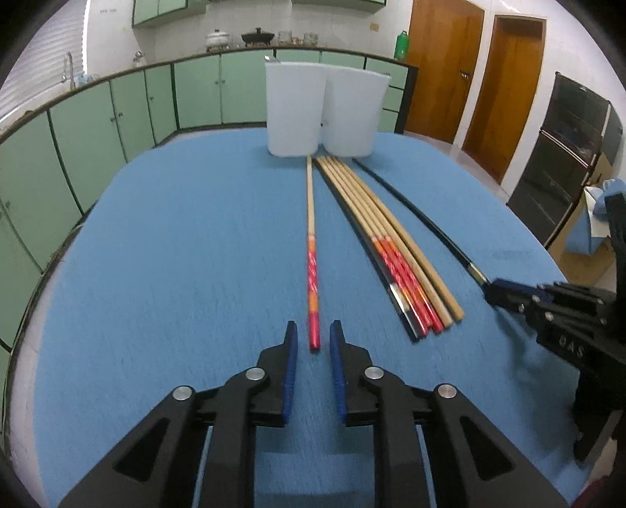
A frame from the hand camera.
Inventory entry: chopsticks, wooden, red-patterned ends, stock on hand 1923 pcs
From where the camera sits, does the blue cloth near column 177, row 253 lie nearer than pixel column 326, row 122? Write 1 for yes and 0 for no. 1
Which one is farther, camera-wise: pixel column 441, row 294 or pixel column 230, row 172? pixel column 230, row 172
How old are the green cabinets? Can't tell from the photo
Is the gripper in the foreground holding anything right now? No, its jaws are open with nothing between them.
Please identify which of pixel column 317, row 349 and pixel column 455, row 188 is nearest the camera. pixel column 317, row 349
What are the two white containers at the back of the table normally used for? Holding or storing things
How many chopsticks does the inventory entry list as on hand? The entry lists 1923 pcs on hand.
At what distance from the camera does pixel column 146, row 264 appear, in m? 0.144
